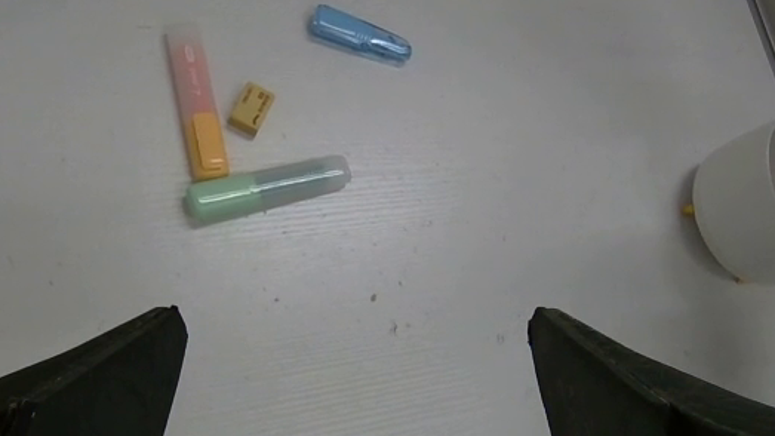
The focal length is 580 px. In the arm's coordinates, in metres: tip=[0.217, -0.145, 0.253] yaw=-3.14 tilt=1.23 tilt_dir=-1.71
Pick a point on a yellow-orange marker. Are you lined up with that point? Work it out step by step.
Yellow-orange marker: pixel (185, 46)
Going straight down, the gripper lands at: (232, 394)
Error right in the image: about -0.051 m
Error up in the image: about 0.234 m
Image right, in the arm's axes = (cos(yaw), sin(yaw)) = (cos(-3.14), sin(-3.14)) = (-1.000, -0.002)
Image up, in the arm's axes = (-sin(yaw), cos(yaw)) = (0.002, -1.000)
Move = error right * image right + error up * image up = -0.051 * (-1.000, -0.002) + 0.234 * (0.002, -1.000) = (0.051, -0.234) m
Goal = tip + move = (0.217, -0.145) + (0.051, -0.234) = (0.268, -0.379) m
Distance to move = sqrt(0.051^2 + (-0.234)^2) = 0.239 m
Lined up (within 0.02 m)? 0.239 >= 0.02, so no
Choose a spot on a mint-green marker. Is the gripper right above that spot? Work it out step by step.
Mint-green marker: pixel (242, 195)
Going straight down, the gripper lands at: (232, 394)
Error right in the image: about -0.005 m
Error up in the image: about 0.127 m
Image right, in the arm's axes = (cos(yaw), sin(yaw)) = (cos(-3.14), sin(-3.14)) = (-1.000, -0.002)
Image up, in the arm's axes = (-sin(yaw), cos(yaw)) = (0.002, -1.000)
Move = error right * image right + error up * image up = -0.005 * (-1.000, -0.002) + 0.127 * (0.002, -1.000) = (0.005, -0.127) m
Goal = tip + move = (0.217, -0.145) + (0.005, -0.127) = (0.222, -0.272) m
Distance to move = sqrt(0.005^2 + (-0.127)^2) = 0.127 m
Lined up (within 0.02 m)? 0.127 >= 0.02, so no
